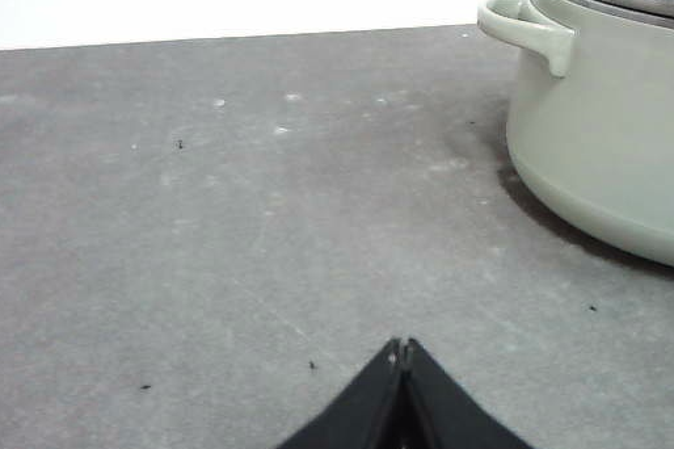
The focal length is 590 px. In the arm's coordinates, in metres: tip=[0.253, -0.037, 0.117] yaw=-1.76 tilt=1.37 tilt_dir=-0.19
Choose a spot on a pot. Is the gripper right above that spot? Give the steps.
Pot: at (658, 129)
Going straight down, the gripper lands: below the picture
Offset right in the picture: about 0.122 m
Offset up in the picture: about 0.171 m
Picture right, in the arm's axes = (cos(yaw), sin(yaw)) = (cos(-1.76), sin(-1.76)) = (-0.188, -0.982)
Picture up, in the arm's axes = (-sin(yaw), cos(yaw)) = (0.982, -0.188)
Move = offset right * picture right + offset up * picture up = 0.122 * (-0.188, -0.982) + 0.171 * (0.982, -0.188) = (0.145, -0.152) m
Goal = tip + move = (0.253, -0.037) + (0.145, -0.152) = (0.398, -0.189) m
Distance to move = sqrt(0.145^2 + (-0.152)^2) = 0.210 m
Lined up (within 0.02 m)? 0.210 >= 0.02, so no
